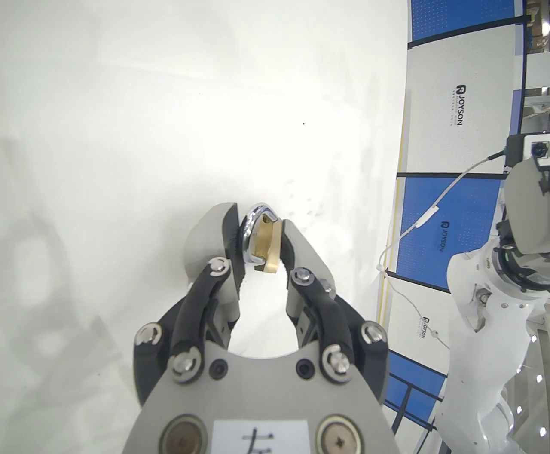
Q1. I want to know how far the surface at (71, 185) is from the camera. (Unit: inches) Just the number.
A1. 3.3

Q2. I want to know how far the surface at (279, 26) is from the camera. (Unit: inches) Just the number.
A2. 5.6

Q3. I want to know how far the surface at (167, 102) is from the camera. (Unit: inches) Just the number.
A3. 4.1

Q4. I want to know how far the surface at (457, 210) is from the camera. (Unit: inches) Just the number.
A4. 87.7

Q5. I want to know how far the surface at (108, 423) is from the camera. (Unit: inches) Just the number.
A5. 4.5

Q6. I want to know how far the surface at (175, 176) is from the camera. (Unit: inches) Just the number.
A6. 4.5

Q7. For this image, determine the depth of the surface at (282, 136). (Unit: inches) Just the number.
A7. 6.6

